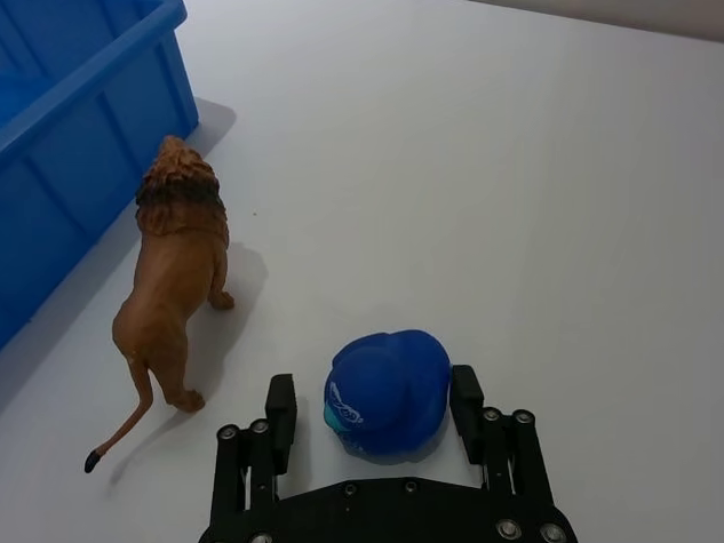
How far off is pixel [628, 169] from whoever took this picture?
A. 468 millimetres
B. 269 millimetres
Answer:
B
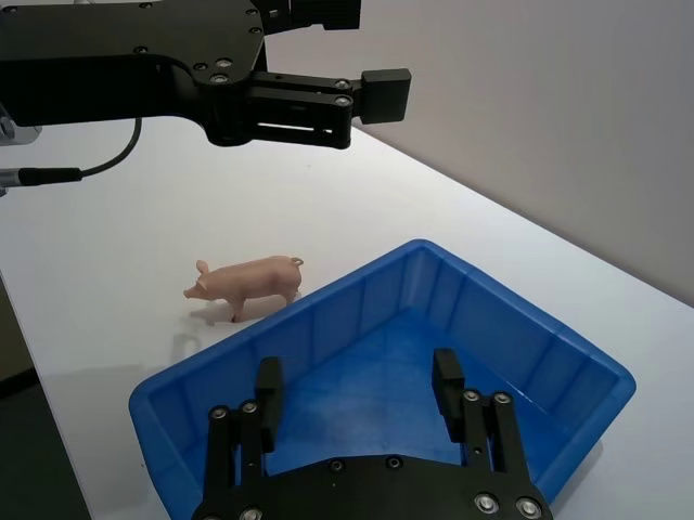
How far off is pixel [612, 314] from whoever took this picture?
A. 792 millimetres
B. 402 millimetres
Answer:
B
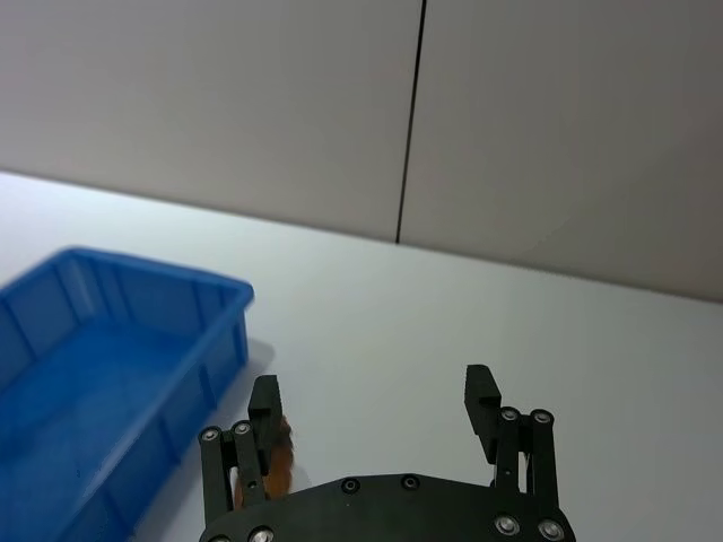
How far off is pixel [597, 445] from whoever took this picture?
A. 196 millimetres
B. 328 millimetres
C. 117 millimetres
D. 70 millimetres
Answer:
B
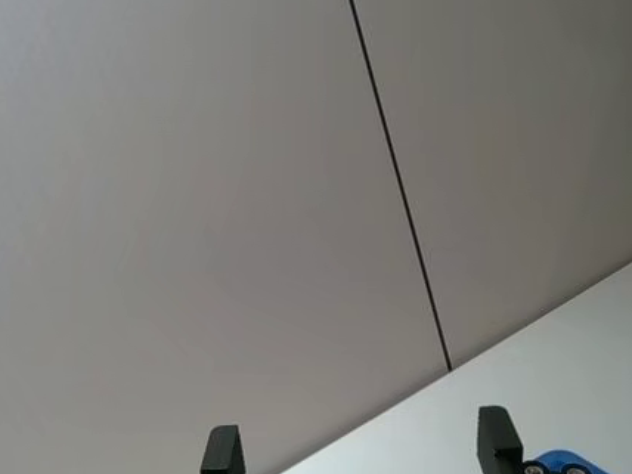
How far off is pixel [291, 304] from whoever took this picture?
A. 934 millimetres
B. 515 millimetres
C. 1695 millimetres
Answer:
B
